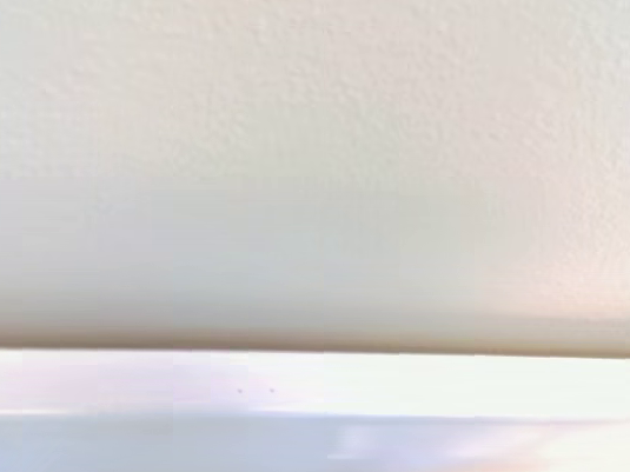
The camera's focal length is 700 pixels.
1. Camera distance of the spot at pixel (51, 144)?
142 mm
2. Distance of the spot at pixel (53, 178) relative to the spot at pixel (420, 174)?
80 mm
3. Given the spot at pixel (67, 97) and the spot at pixel (297, 195), return the one farther from the camera.
the spot at pixel (297, 195)
4. So how far away from us is the spot at pixel (283, 203) in this picture?
163 mm
5. I'd like to know the distance between the spot at pixel (283, 203) and the spot at pixel (51, 144).
50 mm
6. What's the straight distance from the spot at pixel (33, 179) over to the spot at pixel (67, 97)?
22 mm
7. Depth to the spot at pixel (420, 174), please.
163 mm
